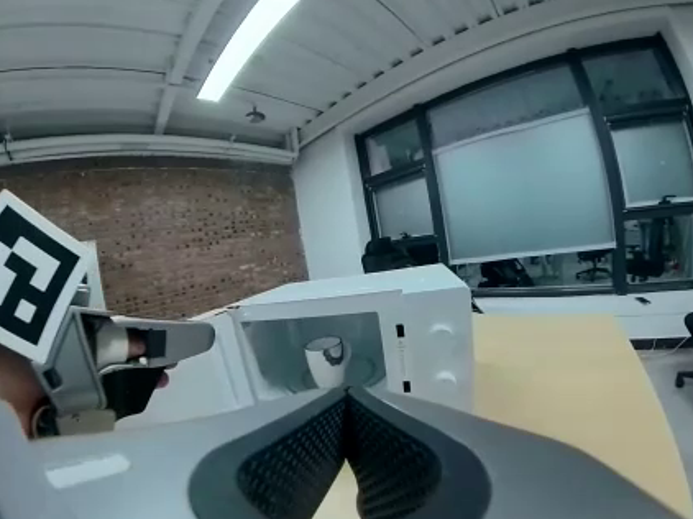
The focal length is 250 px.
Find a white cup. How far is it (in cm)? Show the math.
Position in the image: (325, 355)
Endpoints: (307, 362), (348, 362)
Size in the image = 348 - 307 = 41 px
Real size ≈ 8.2 cm
Distance from the camera = focal length · real size / size in the image = 250 · 8.2 / 41 = 50.0 cm
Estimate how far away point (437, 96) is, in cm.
231.6
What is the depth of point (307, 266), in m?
3.705
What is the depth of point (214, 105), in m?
2.208
